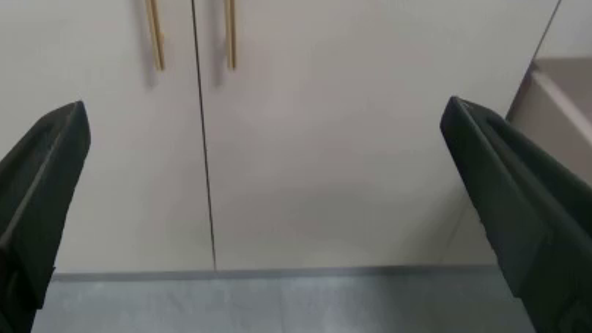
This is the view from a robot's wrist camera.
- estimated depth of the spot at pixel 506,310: 101.2 centimetres
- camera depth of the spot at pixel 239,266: 88.6 centimetres
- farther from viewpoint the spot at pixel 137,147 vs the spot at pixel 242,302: the spot at pixel 242,302
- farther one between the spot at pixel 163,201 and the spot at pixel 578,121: the spot at pixel 163,201
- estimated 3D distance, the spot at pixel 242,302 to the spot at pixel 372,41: 61.8 centimetres
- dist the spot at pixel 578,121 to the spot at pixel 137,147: 54.8 centimetres
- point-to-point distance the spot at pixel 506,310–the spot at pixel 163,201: 71.3 centimetres
